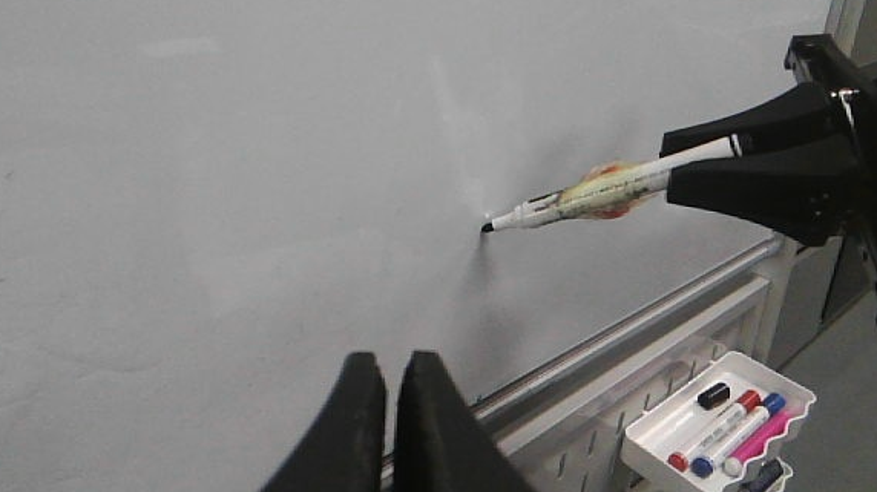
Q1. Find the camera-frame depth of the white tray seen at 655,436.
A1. Relative to the camera, the white tray seen at 655,436 sits at a depth of 65.3cm.

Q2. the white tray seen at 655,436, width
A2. A gripper closing on the white tray seen at 655,436 needs an opening of about 9.1cm.

